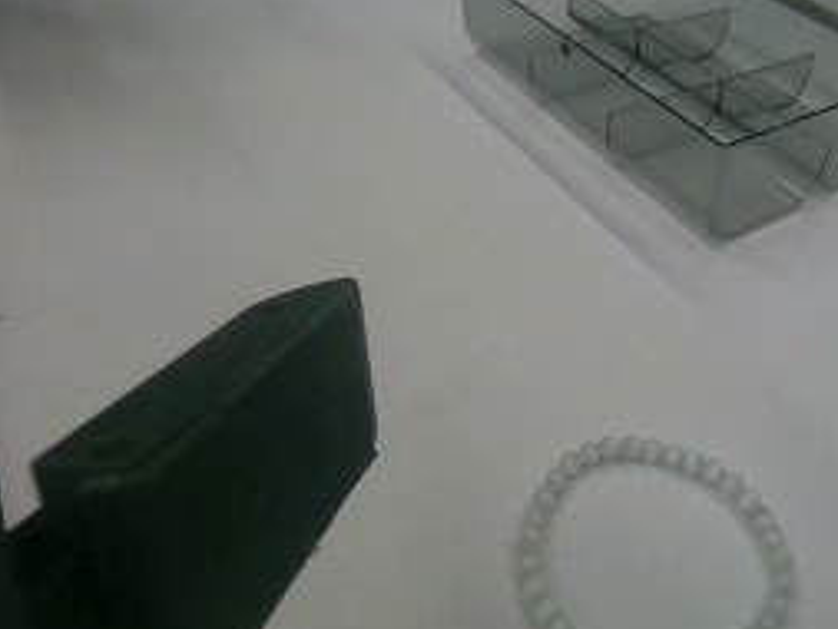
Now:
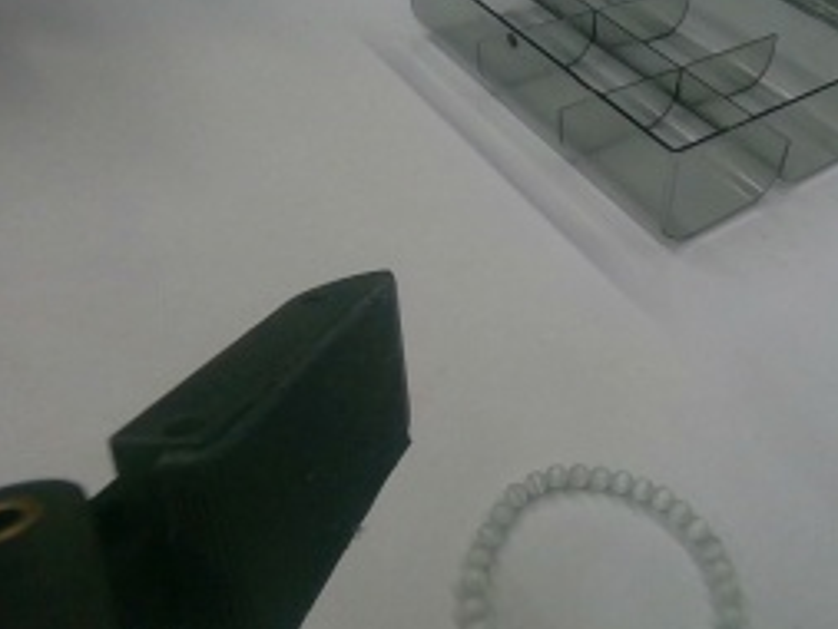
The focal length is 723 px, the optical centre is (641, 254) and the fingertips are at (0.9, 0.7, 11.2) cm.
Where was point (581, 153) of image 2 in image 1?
[627, 158]
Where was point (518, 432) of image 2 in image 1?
[570, 407]
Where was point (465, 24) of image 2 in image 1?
[516, 42]
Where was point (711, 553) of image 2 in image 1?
[762, 523]
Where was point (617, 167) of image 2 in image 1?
[663, 170]
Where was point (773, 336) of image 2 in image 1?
[816, 329]
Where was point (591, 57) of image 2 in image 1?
[635, 73]
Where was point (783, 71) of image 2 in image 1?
[818, 91]
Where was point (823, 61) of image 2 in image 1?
out of view
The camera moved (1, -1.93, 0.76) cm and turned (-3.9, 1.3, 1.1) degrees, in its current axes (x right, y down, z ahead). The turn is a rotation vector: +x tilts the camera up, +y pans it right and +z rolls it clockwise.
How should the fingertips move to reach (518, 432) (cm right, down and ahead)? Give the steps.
In image 1: (570, 407)
Lens distortion: small
Without the rotation = (570, 407) rotated by (3.9, -1.3, -1.1) degrees = (557, 358)
Shift in y = 358 − 432 = -74 px
Pixels from centre = 358 − 254 = 104 px
Depth = (focal length × move down − pixels from centre × move ahead) / shift = (723 × (-1.93) − 104 × 0.76) / (-74) = (-1395.39 − 79.04) / (-74) = -1474.43 / (-74) = 19.9 cm
Right of the camera = (x − centre x) × depth / focal length = (518 − 641) × 19.9 / 723 = -3.4 cm
Down from the camera = (y − centre y) × depth / focal length = (432 − 254) × 19.9 / 723 = 4.9 cm
From the fingertips = (right, down, depth) − fingertips = (-3.4, 4.9, 19.9) − (0.9, 0.7, 11.2) = (-4.3, 4.2, 8.7) cm
Between the fingers? no
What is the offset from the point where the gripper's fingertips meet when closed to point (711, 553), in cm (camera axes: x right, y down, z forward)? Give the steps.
In image 1: (762, 523)
Lens distortion: small
Without the rotation = (762, 523) rotated by (3.9, -1.3, -1.1) degrees = (747, 465)
Shift in y = 465 − 553 = -88 px
Pixels from centre = 465 − 254 = 211 px
Depth = (focal length × move down − pixels from centre × move ahead) / shift = (723 × (-1.93) − 211 × 0.76) / (-88) = (-1395.39 − 160.36) / (-88) = -1555.75 / (-88) = 17.7 cm
Right of the camera = (x − centre x) × depth / focal length = (711 − 641) × 17.7 / 723 = 1.7 cm
Down from the camera = (y − centre y) × depth / focal length = (553 − 254) × 17.7 / 723 = 7.3 cm
From the fingertips = (right, down, depth) − fingertips = (1.7, 7.3, 17.7) − (0.9, 0.7, 11.2) = (0.8, 6.6, 6.5) cm
Between the fingers? no
